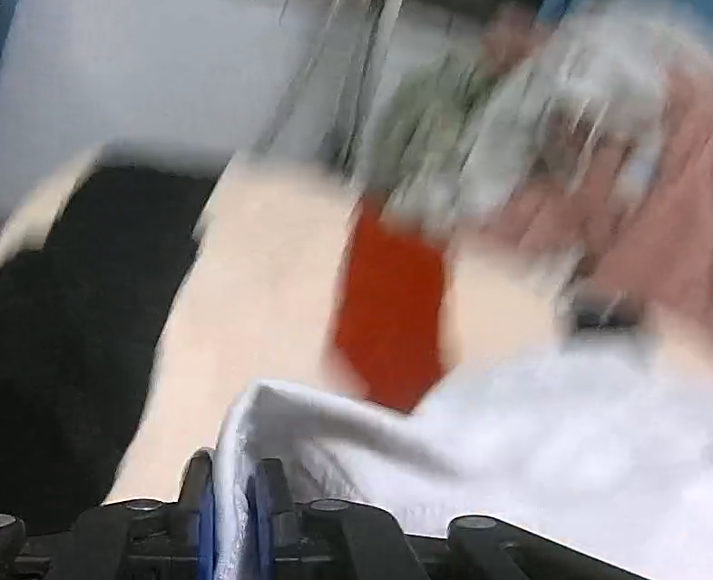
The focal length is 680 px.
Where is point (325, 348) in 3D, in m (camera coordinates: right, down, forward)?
(-0.017, 0.032, 0.379)

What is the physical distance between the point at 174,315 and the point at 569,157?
37.37 inches

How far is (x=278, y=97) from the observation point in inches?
60.54

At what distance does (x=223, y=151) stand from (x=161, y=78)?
0.770 ft

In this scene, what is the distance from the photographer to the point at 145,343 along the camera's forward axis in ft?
1.039

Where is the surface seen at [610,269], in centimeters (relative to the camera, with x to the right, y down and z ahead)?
(41.8, -3.6, 105.9)

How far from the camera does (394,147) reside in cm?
143.3

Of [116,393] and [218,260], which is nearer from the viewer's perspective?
[116,393]

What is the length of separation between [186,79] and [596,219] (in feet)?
3.230

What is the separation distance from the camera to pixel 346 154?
1.362m

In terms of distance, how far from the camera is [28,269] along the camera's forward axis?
1.038 ft

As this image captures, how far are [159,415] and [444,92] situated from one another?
1.181m

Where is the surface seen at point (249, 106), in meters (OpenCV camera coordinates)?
(-0.245, -0.434, 1.551)

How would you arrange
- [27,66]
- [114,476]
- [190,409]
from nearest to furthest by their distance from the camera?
[114,476]
[190,409]
[27,66]

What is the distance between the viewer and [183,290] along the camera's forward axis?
372mm

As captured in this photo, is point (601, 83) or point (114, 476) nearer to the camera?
point (114, 476)

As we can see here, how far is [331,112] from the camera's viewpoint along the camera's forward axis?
4.787 feet

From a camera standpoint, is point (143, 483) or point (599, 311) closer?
point (143, 483)

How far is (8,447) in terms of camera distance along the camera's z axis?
0.740 feet

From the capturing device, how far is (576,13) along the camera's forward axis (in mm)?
1329

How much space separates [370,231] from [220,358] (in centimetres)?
23.3

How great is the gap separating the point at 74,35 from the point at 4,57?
8.01 inches

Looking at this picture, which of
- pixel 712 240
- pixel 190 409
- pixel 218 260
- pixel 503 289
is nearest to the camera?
pixel 190 409
